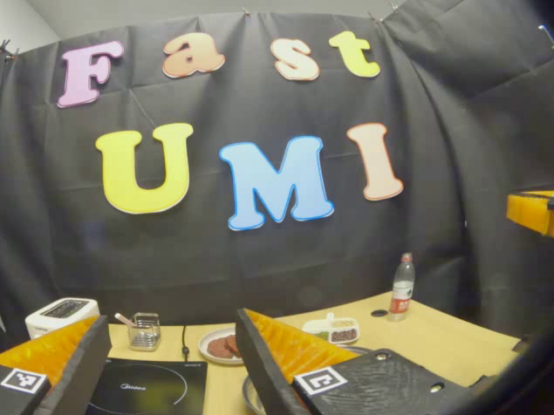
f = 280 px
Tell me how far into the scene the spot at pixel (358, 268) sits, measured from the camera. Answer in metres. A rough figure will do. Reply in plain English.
The estimated depth of the spot at pixel (358, 268) from the camera is 1.03 m.
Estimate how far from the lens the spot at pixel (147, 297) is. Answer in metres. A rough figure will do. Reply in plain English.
The spot at pixel (147, 297) has a depth from the camera of 0.85 m.
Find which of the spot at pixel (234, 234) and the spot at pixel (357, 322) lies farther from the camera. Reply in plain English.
Comparing the spot at pixel (234, 234) with the spot at pixel (357, 322), the object at greater depth is the spot at pixel (234, 234).
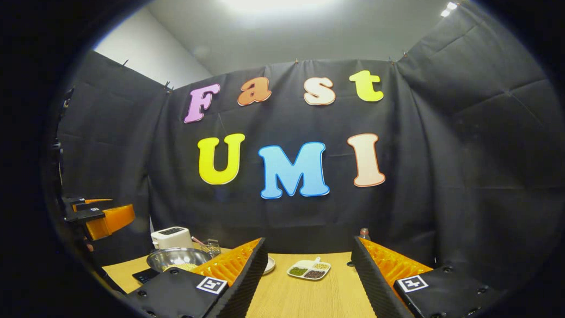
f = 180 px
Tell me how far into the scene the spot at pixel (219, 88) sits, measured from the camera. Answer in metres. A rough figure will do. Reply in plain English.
The estimated depth of the spot at pixel (219, 88) from the camera is 1.10 m.
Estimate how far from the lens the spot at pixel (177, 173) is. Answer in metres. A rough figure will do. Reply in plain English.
The spot at pixel (177, 173) has a depth from the camera of 1.02 m.
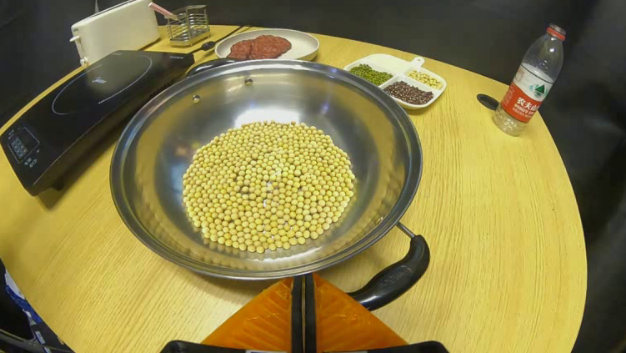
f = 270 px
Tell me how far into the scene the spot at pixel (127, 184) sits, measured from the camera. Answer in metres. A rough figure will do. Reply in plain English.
The estimated depth of the spot at pixel (127, 184) from the camera is 0.18 m.
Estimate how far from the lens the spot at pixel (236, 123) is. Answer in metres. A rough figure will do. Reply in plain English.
The spot at pixel (236, 123) has a depth from the camera of 0.29 m.
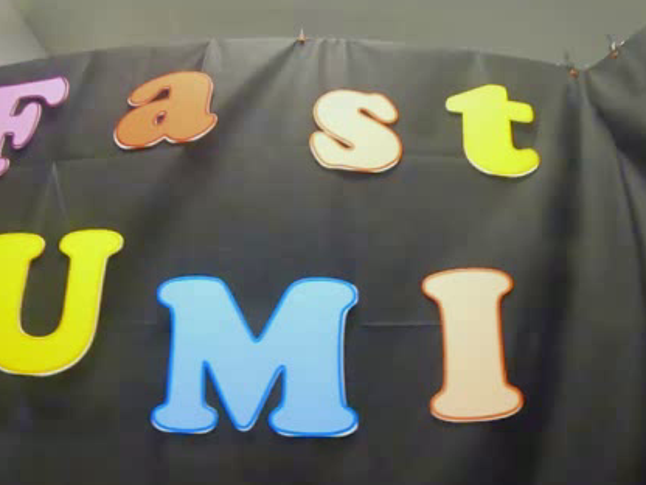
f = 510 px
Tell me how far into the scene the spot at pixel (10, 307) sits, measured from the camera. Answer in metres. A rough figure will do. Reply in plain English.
The estimated depth of the spot at pixel (10, 307) from the camera is 0.84 m.
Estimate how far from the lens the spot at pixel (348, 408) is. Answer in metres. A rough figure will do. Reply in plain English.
The spot at pixel (348, 408) has a depth from the camera of 0.79 m.
